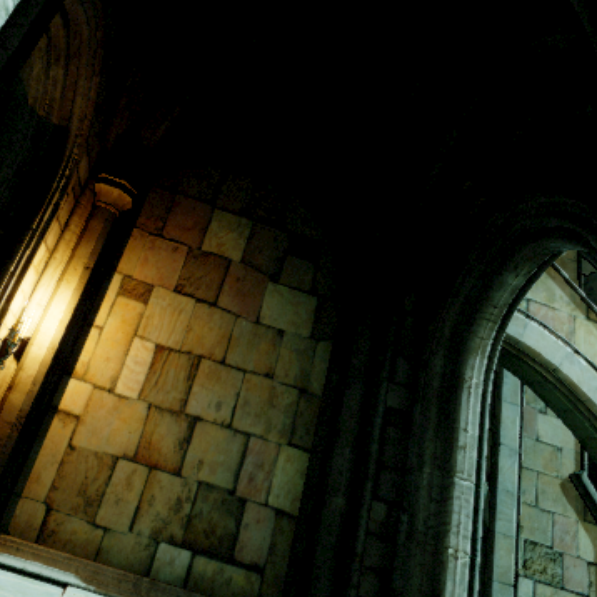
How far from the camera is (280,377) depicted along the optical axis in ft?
24.3

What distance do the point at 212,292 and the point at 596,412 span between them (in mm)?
5447

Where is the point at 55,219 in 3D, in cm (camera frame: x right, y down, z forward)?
(-298, -97, 612)

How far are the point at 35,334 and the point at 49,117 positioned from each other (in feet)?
8.25

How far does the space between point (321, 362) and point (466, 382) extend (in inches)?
74.4

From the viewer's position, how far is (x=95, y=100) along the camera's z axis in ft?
18.8

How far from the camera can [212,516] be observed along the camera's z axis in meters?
6.64

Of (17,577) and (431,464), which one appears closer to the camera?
(17,577)

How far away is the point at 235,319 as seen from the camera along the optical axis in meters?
7.47

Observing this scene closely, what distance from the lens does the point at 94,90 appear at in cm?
564

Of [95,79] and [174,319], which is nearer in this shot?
[95,79]

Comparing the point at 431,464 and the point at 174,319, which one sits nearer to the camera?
the point at 431,464

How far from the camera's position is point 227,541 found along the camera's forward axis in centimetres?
661

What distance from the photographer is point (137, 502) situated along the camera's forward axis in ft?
21.0

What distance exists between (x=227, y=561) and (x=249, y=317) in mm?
2971

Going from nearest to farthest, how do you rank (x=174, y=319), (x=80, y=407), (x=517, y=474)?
(x=80, y=407), (x=174, y=319), (x=517, y=474)

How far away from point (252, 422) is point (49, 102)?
4612 millimetres

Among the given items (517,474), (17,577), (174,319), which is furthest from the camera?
(517,474)

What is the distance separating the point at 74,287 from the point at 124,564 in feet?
10.6

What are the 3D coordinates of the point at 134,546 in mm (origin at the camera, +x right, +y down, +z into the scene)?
(-1941, 2809, 6277)

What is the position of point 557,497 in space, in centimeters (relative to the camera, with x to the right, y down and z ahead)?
(516, 397, 1210)

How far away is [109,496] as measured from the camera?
20.8ft

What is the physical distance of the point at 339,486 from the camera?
6.60 meters
